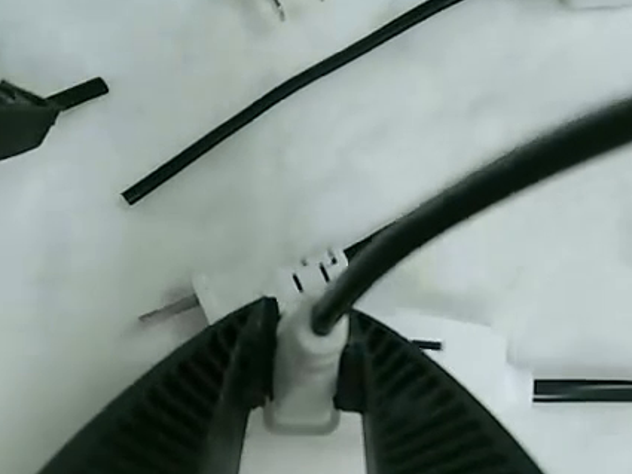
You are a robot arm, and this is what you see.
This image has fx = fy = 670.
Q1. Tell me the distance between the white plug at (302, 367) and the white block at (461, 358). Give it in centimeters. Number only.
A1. 5.1

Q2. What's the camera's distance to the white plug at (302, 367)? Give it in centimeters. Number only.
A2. 12.4

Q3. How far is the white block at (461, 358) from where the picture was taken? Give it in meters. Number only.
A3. 0.159

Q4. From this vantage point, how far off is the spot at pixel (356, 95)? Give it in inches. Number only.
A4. 7.7

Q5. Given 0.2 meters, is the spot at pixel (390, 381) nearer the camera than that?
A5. Yep.

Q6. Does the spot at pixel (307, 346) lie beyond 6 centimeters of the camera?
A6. Yep.

